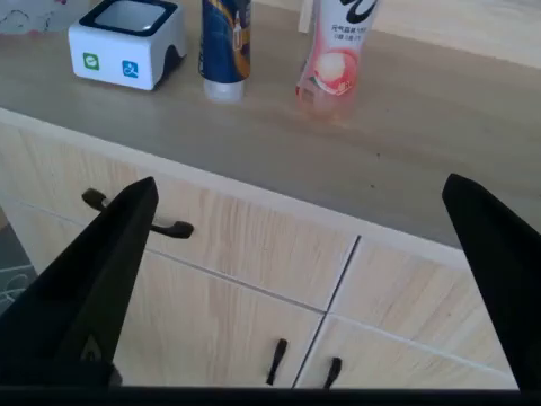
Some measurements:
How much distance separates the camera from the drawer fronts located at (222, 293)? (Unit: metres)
roughly 0.482 m
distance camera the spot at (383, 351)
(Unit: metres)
roughly 0.462 m
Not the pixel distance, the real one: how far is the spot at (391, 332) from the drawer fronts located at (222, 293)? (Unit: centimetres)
roughly 21.2 cm
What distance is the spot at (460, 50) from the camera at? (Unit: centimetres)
roughly 63.9 cm
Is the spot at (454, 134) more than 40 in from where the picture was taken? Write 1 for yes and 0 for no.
0
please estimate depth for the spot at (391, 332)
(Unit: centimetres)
roughly 42.8 cm
